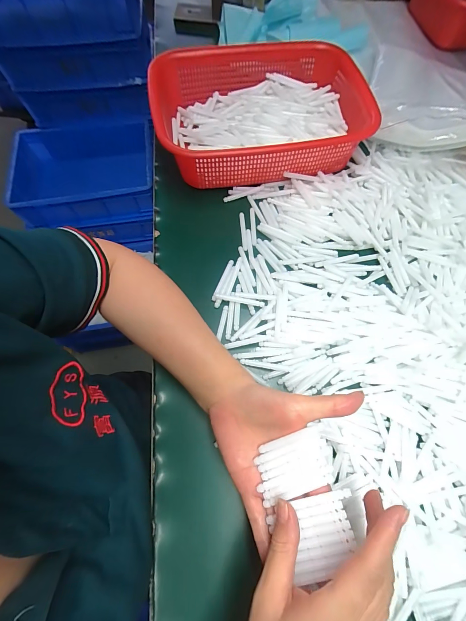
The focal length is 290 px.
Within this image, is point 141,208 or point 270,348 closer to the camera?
point 270,348

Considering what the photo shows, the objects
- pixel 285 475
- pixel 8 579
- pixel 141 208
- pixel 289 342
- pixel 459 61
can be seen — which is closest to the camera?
pixel 8 579

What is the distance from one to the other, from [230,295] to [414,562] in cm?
30.9

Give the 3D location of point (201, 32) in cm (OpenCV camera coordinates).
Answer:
(-5.5, -52.3, 57.5)

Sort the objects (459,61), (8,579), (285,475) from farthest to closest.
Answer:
(459,61) → (285,475) → (8,579)

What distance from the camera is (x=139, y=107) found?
0.930 m

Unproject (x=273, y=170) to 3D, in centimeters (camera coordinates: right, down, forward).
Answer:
(5.7, -18.8, 39.6)

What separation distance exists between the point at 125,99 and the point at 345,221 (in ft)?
2.884

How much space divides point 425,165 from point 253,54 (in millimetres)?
299

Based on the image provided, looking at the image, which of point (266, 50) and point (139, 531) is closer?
point (139, 531)

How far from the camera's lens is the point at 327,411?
8.59 inches

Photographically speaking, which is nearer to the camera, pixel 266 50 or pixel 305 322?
pixel 305 322

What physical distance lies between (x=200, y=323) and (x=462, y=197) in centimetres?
38.5

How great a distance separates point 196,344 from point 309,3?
67.6cm

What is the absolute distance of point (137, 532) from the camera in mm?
231

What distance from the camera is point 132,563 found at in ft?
0.716

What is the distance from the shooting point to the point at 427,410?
0.284 meters

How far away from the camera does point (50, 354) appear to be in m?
0.213

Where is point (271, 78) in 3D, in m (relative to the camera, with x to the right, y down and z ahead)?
(0.062, -0.353, 0.455)

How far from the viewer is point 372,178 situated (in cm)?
40.5

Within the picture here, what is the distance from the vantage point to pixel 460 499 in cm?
25.1

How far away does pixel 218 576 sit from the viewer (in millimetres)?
245

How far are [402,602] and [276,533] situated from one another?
14.3cm
